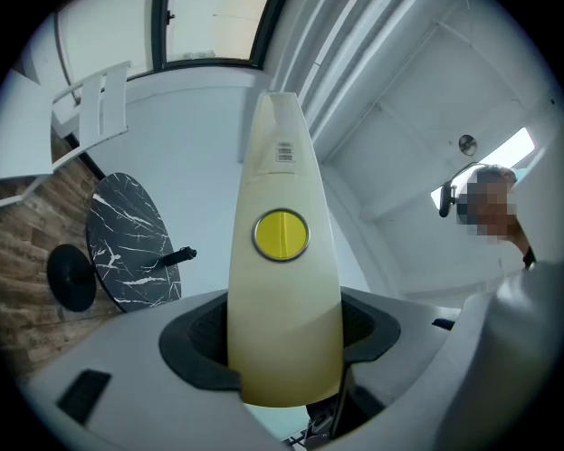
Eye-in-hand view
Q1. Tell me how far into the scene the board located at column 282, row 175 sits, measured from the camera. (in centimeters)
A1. Around 11.8 centimeters.

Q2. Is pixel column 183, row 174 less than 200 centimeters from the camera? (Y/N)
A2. Y.

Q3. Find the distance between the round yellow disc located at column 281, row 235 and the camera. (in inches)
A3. Around 4.0 inches.

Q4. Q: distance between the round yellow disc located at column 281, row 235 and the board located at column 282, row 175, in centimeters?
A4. Around 5.5 centimeters.

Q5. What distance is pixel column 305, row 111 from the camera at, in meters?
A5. Around 1.012 meters.

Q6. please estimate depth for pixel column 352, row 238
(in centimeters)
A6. Around 199.4 centimeters.

